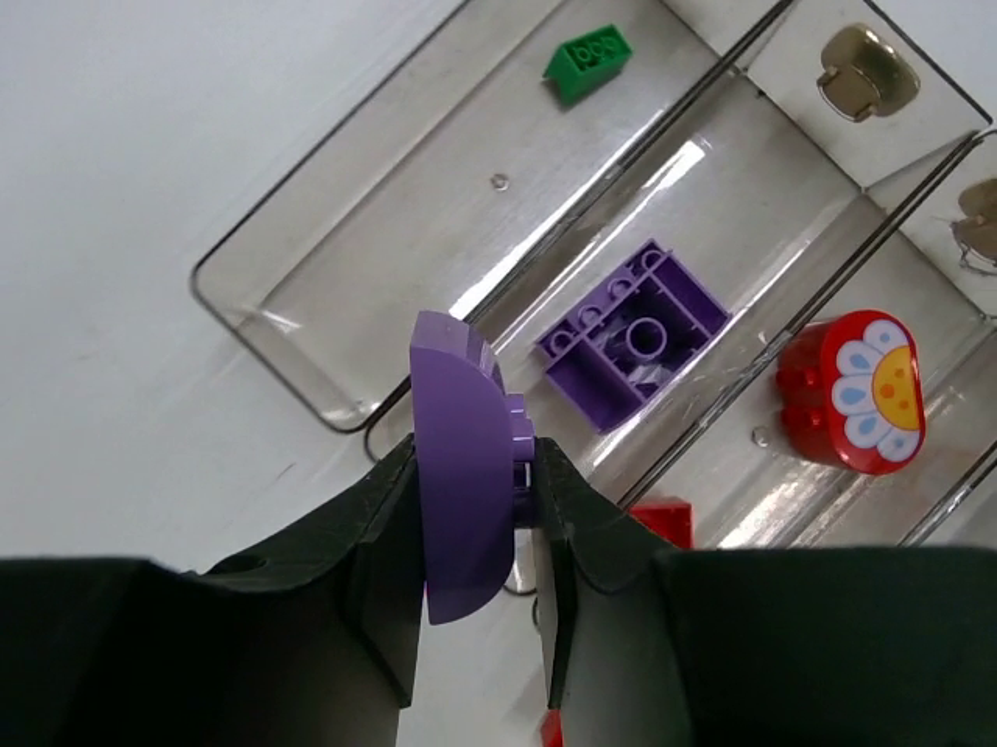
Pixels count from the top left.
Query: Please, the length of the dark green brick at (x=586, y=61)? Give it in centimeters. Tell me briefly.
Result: It's about 3.6 cm long.
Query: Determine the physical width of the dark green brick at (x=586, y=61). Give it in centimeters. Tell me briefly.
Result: Approximately 2.2 cm.
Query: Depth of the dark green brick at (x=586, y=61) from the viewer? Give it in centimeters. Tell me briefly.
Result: Close to 24.8 cm.
